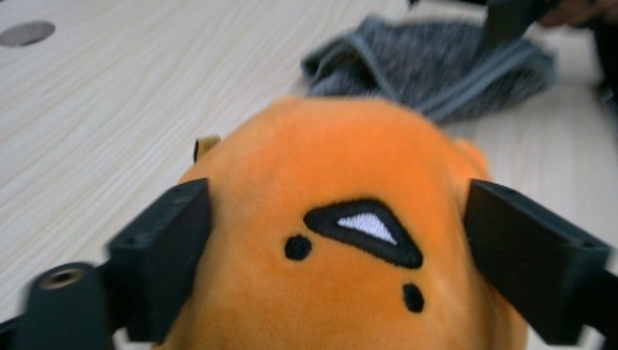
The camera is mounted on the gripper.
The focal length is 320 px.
How far is the spot at pixel (419, 130) from me, looking through this camera? Reply in plain English. Estimated at 10.0 cm.
Which of the spot at pixel (247, 232) and the spot at pixel (25, 37) is at the greater distance from the camera? Reply in plain English. The spot at pixel (25, 37) sits farther back.
For the spot at pixel (598, 79) and the spot at pixel (362, 220), how much farther from the camera is the first? Reply in plain English. Around 19.4 cm deeper.
Estimate the distance from the camera to the spot at pixel (459, 327). Reply in plain English. It's roughly 7.7 cm from the lens.
Depth to the spot at pixel (158, 274), please. Reply in plain English. Its depth is about 6.4 cm.
For the log: distance between the spot at pixel (362, 220) and the spot at pixel (459, 327)? Reply in plain English. ~3.5 cm
